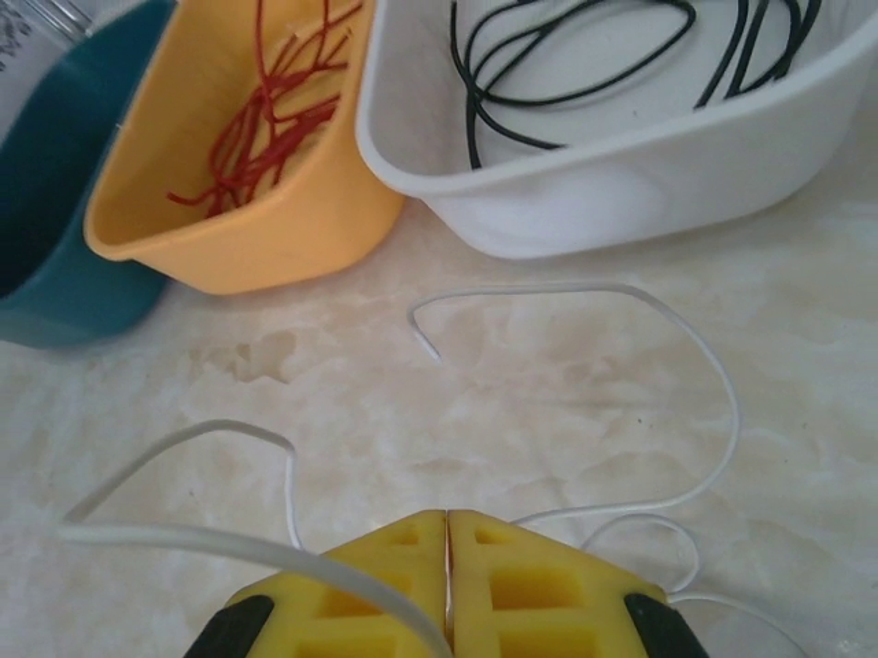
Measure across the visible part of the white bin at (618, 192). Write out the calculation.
Actual size ≈ 15.0 cm
Opposite edges: (357, 129), (848, 129)
Size in pixels = 848 − 357 = 491 px
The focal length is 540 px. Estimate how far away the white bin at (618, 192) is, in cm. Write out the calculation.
Depth = focal length × actual size / size in pixels = 540 × 15.0 / 491 = 16.5 cm
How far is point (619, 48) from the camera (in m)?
0.24
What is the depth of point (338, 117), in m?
0.20
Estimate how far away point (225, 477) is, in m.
0.24
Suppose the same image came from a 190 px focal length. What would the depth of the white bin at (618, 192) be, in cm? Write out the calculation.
Depth = focal length × actual size / size in pixels = 190 × 15.0 / 491 = 5.8 cm
